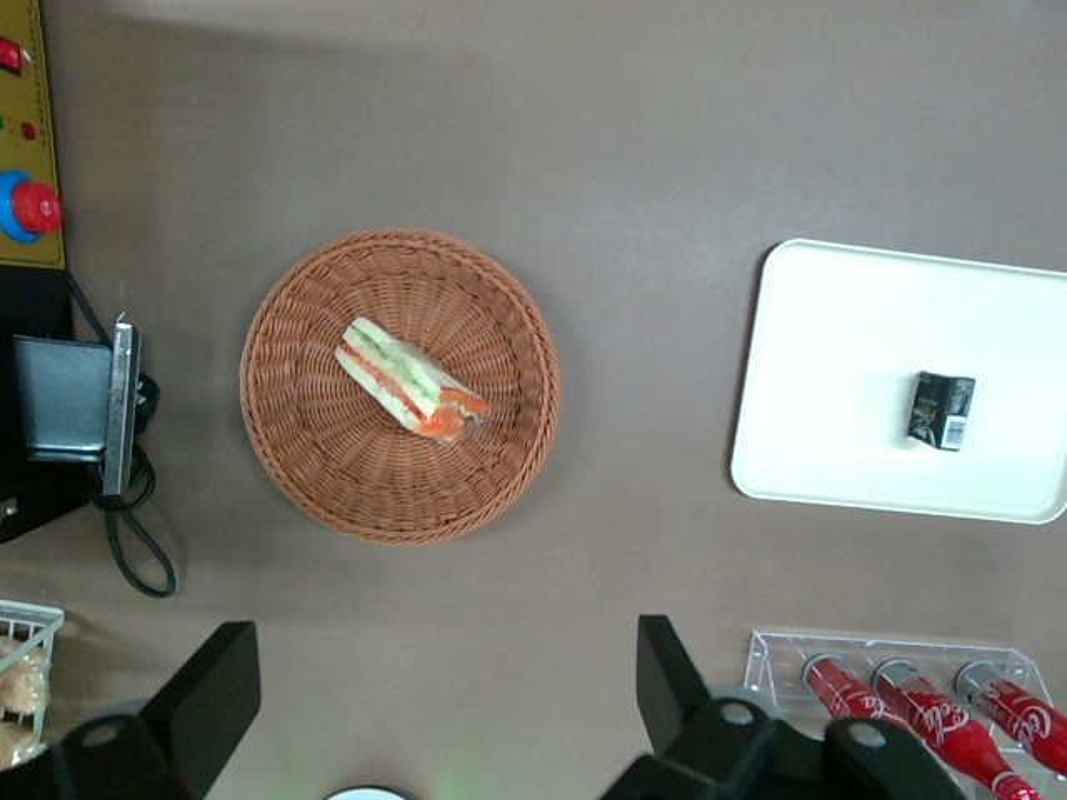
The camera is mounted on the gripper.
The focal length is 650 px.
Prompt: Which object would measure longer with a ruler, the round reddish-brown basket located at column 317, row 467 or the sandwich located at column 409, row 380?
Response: round reddish-brown basket

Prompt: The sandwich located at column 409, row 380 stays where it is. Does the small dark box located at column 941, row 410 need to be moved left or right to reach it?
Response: left

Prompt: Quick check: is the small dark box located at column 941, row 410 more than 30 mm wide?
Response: Yes

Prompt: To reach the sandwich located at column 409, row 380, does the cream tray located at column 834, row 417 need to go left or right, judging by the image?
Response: left

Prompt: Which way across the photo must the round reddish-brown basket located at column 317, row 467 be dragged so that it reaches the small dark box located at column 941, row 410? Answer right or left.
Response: right

